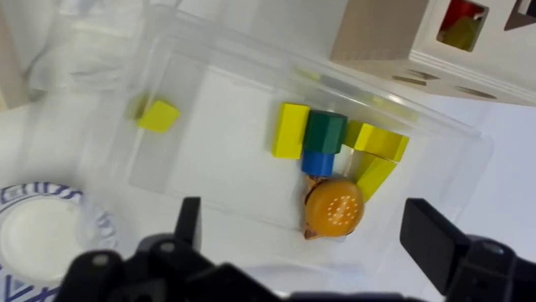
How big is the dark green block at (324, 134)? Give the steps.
Real span ~ 4.3 cm
Opposite edges: (321, 152), (329, 112)
Span in the image = sqrt((329 - 321)**2 + (152 - 112)**2) = 41 px
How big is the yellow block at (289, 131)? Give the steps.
Real span ~ 6.0 cm
Opposite edges: (285, 158), (295, 104)
Span in the image = sqrt((295 - 285)**2 + (158 - 104)**2) = 55 px
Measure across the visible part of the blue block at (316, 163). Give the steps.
Real span ~ 3.4 cm
Opposite edges: (302, 162), (332, 166)
Span in the image = sqrt((332 - 302)**2 + (166 - 162)**2) = 30 px
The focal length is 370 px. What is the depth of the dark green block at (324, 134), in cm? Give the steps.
Distance = focal length * real span / span in the image = 370 * 4.3 / 41 = 38.8 cm
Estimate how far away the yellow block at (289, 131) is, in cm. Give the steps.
Distance = focal length * real span / span in the image = 370 * 6.0 / 55 = 40.4 cm
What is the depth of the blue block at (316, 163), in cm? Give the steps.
Distance = focal length * real span / span in the image = 370 * 3.4 / 30 = 41.9 cm
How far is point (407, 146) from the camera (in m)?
0.453
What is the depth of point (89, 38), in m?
0.358
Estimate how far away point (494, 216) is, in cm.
50.3
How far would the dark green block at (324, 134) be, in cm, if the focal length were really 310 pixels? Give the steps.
Distance = focal length * real span / span in the image = 310 * 4.3 / 41 = 32.5 cm
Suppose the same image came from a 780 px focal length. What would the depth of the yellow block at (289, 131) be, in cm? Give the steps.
Distance = focal length * real span / span in the image = 780 * 6.0 / 55 = 85.1 cm
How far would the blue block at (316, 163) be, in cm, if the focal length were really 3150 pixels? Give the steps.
Distance = focal length * real span / span in the image = 3150 * 3.4 / 30 = 357.0 cm
